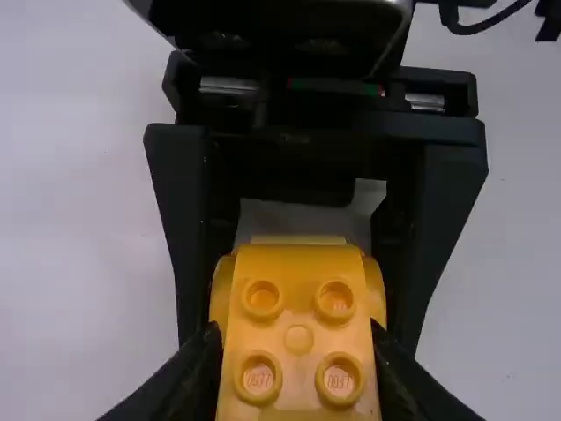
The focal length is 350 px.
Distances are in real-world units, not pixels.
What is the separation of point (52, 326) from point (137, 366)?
4.1cm

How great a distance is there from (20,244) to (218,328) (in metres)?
0.128

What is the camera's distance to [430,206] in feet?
0.325

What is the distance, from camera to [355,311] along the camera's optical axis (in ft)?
0.262

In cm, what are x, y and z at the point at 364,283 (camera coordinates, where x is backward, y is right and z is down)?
(-8.5, 2.1, 1.8)

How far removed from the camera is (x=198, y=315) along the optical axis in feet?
0.351

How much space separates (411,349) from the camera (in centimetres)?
10.4

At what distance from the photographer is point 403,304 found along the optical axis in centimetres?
10.2

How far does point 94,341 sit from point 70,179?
9.4 cm

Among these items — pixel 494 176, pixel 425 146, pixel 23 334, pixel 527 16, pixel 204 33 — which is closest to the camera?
pixel 204 33

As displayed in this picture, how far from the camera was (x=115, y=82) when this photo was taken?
0.239 m

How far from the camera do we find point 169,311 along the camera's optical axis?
5.47 inches

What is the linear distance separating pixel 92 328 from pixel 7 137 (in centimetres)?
14.5

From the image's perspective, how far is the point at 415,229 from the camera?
101 mm

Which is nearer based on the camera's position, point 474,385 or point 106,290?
point 474,385

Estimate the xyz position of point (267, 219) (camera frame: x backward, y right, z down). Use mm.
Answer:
(-166, -6, 4)

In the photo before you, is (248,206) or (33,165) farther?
(33,165)

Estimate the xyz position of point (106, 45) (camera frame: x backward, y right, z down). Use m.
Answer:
(-0.271, -0.136, -0.129)

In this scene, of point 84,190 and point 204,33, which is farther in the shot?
point 84,190

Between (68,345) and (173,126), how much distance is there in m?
0.095

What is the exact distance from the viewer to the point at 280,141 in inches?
4.50

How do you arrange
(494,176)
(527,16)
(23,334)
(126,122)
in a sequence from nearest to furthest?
(23,334) < (494,176) < (126,122) < (527,16)

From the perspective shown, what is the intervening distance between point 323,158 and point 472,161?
5.0 cm
